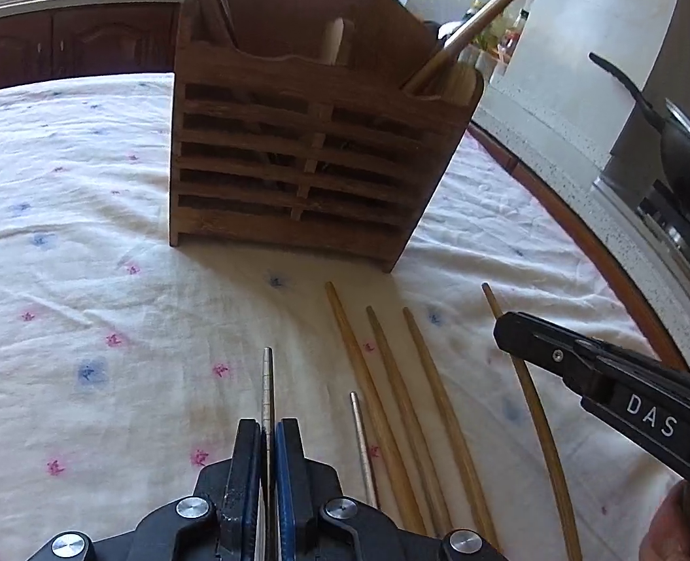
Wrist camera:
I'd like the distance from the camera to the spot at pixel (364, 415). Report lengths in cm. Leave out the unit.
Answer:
17.8
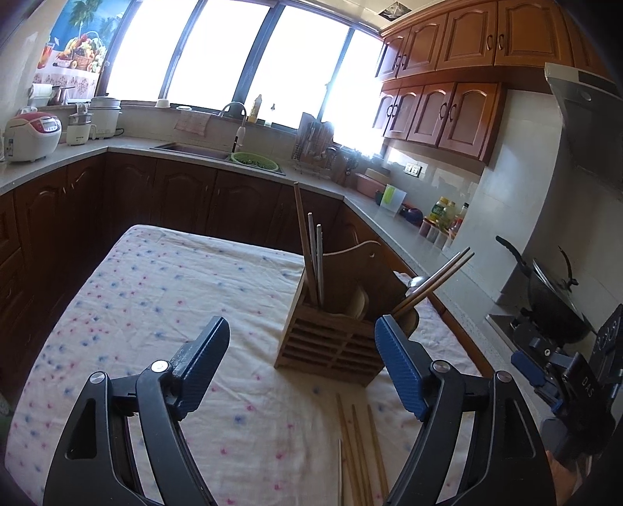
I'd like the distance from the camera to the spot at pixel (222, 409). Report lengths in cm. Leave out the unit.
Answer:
21.7
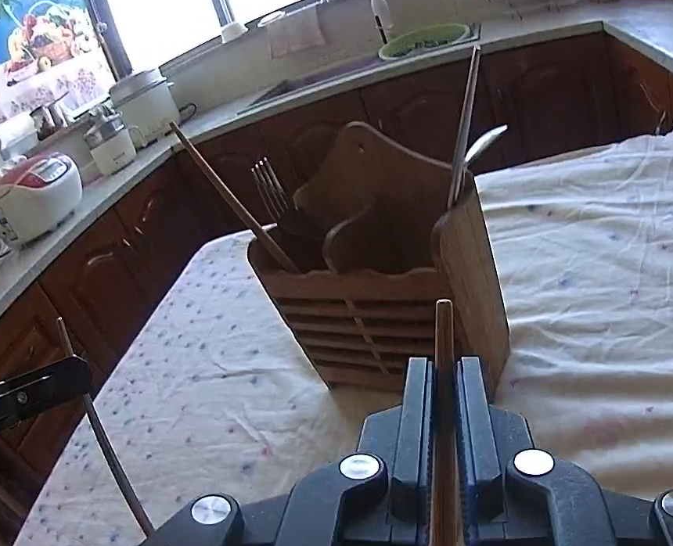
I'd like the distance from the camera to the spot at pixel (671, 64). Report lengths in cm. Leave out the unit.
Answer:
60.4
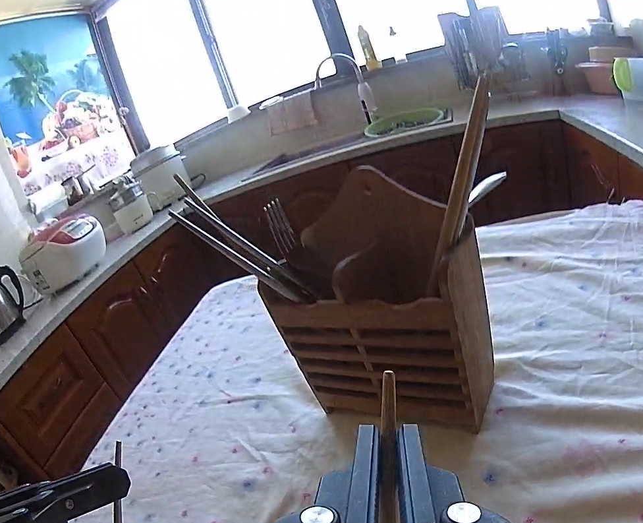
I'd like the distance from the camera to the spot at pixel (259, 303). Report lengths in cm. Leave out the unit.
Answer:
60.5
